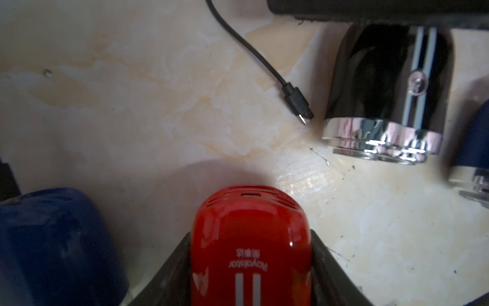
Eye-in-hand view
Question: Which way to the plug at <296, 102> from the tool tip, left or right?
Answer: The plug at <296, 102>? right.

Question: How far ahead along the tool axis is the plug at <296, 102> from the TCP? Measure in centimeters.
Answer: Approx. 3.5 centimeters.

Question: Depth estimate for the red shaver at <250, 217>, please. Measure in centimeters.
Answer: That's 6.2 centimeters.

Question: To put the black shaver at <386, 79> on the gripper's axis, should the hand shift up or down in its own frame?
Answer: Move up.

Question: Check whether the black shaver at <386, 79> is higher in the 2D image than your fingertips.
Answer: Yes.

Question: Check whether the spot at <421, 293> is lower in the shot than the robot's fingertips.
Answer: Yes.

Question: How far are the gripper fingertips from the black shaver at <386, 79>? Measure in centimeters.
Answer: I'd put it at 10.2 centimeters.

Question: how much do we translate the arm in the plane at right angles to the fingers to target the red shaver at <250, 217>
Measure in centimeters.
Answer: Correction is 0.2 centimeters right and 3.8 centimeters up.

